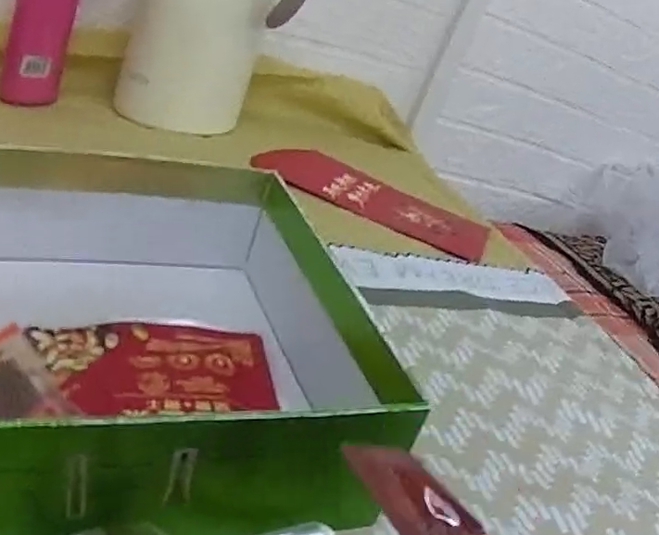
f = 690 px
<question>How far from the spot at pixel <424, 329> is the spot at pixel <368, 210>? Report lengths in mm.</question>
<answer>181 mm.</answer>
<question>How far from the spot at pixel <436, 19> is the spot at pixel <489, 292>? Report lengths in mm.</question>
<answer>425 mm.</answer>
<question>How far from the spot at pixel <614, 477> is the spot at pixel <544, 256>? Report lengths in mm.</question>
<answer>545 mm.</answer>
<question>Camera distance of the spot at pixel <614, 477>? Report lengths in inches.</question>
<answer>14.1 in.</answer>
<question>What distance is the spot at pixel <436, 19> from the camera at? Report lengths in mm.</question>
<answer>799 mm.</answer>
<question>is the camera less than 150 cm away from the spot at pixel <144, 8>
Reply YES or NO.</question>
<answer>YES.</answer>
